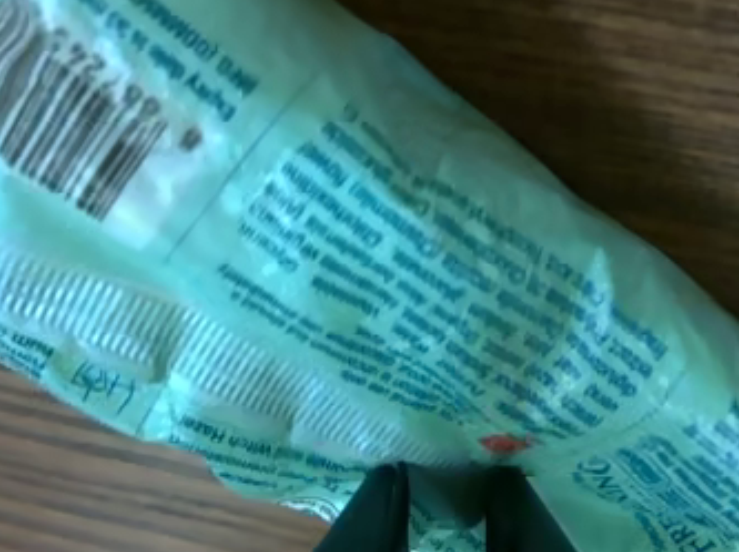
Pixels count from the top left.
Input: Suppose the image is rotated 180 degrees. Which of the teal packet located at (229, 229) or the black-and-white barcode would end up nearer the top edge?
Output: the teal packet
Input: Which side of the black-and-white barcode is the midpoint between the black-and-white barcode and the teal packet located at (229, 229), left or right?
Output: right
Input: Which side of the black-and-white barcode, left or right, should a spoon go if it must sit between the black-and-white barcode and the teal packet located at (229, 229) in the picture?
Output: right
